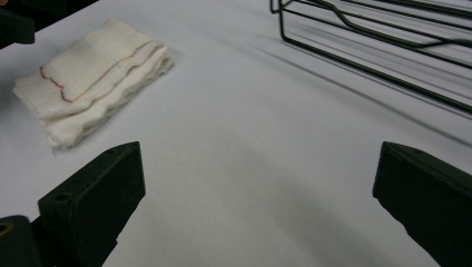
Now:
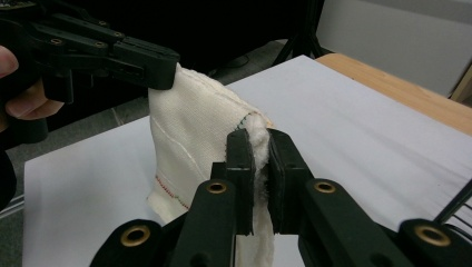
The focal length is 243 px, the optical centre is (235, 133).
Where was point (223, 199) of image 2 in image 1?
on the gripper
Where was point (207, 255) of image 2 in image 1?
on the gripper
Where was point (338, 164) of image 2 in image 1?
[227, 10]
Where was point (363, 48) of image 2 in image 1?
out of view
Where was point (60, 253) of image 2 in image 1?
out of view
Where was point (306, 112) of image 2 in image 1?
out of view
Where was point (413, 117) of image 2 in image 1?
out of view
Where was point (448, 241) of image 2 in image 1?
on the gripper
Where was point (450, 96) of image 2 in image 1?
out of view
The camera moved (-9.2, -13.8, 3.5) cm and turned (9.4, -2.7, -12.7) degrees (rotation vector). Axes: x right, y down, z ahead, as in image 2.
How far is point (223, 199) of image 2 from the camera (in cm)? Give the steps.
In image 1: it moves with the camera, so can't triangulate
Depth ≈ 6.3 cm
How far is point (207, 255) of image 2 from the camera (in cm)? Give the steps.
In image 1: it moves with the camera, so can't triangulate
Depth ≈ 4.6 cm
